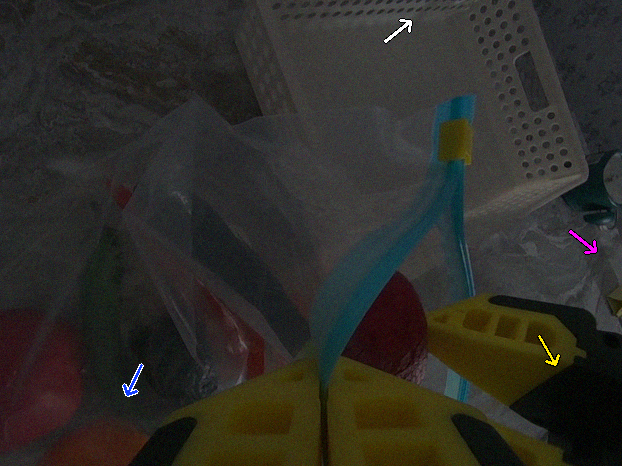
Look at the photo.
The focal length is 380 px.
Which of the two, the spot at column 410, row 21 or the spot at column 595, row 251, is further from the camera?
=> the spot at column 595, row 251
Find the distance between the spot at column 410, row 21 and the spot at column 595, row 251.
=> approximately 430 mm
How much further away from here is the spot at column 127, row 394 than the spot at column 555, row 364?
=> approximately 119 mm
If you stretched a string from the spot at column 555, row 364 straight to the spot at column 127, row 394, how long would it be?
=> approximately 256 mm
